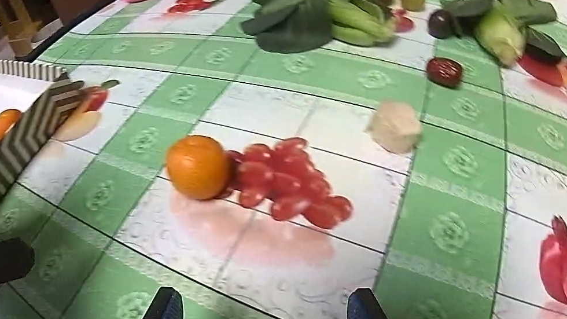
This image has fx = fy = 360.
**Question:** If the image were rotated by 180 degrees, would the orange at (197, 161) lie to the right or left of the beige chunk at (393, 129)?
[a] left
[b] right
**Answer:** b

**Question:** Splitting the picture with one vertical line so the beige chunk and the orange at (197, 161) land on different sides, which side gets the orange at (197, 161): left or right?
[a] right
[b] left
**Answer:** b

